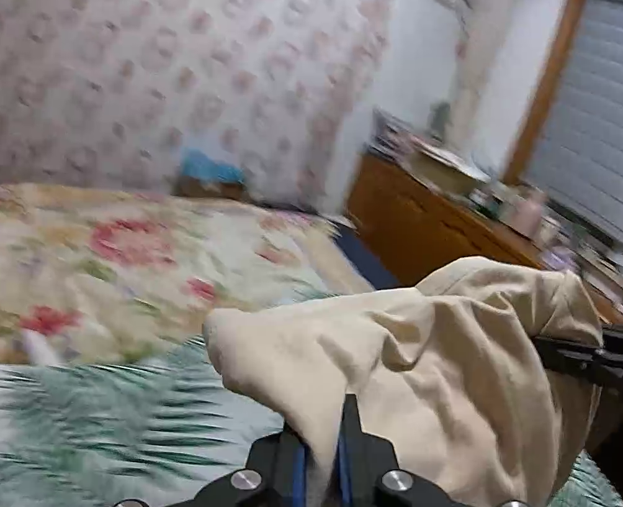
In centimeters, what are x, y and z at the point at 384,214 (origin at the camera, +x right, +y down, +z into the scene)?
(38.8, -21.4, 204.1)

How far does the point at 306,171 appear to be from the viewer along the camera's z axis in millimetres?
2129

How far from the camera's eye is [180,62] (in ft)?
5.28

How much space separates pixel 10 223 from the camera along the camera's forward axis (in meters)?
0.82

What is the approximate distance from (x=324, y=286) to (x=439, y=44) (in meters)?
1.93

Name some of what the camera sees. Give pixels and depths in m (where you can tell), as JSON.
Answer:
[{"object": "palm-leaf bed cover", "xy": [22, 443], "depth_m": 0.166}, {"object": "floral quilt", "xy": [96, 262], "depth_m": 0.814}, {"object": "cluttered wooden dresser", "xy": [431, 219], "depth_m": 1.742}, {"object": "cream garment", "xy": [431, 369]}]

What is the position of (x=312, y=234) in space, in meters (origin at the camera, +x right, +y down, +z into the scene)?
(0.003, -0.068, 1.368)

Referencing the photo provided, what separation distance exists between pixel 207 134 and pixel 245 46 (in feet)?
1.61

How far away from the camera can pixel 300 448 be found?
8.4 cm

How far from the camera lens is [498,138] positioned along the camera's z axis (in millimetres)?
1900

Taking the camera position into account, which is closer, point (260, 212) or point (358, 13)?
point (260, 212)

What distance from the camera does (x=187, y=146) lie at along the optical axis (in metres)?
1.82

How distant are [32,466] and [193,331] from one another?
1.846ft

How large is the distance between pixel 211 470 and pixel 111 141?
1831mm

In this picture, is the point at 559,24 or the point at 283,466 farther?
the point at 559,24

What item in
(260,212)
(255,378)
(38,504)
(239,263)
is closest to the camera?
(255,378)

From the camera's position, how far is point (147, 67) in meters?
1.56

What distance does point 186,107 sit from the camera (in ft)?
5.68
